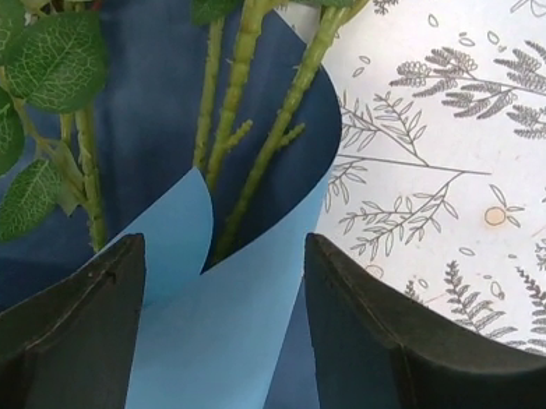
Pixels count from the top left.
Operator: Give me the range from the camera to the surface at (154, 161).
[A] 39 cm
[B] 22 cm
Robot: B
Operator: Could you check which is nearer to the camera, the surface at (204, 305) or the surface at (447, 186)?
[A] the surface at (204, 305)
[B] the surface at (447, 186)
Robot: A
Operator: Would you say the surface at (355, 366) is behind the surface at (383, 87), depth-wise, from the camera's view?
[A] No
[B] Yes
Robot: A
